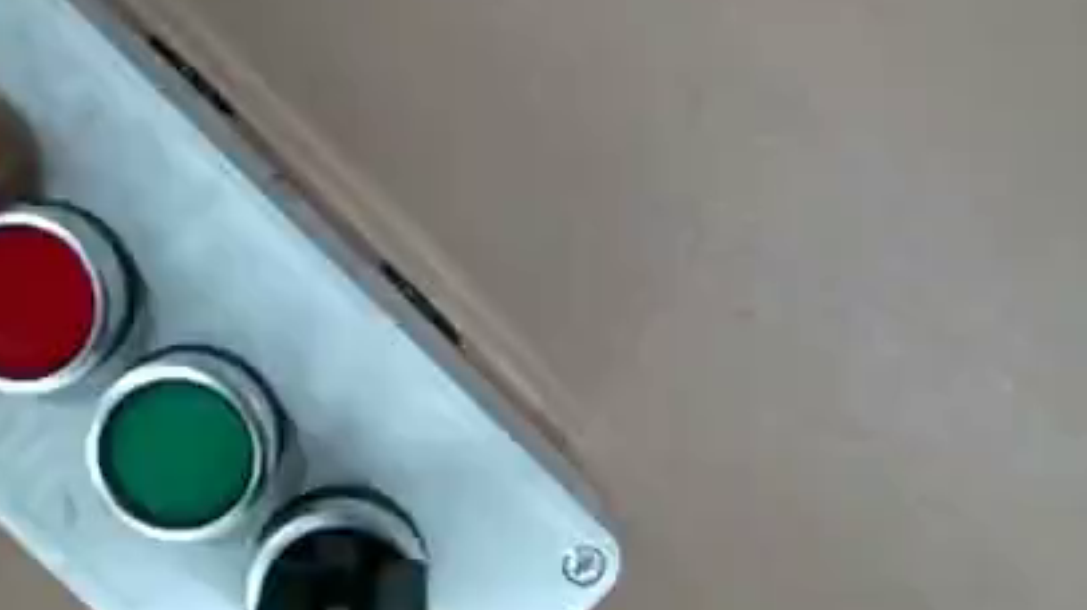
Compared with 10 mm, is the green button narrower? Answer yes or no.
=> No
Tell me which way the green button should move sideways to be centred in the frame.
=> Right
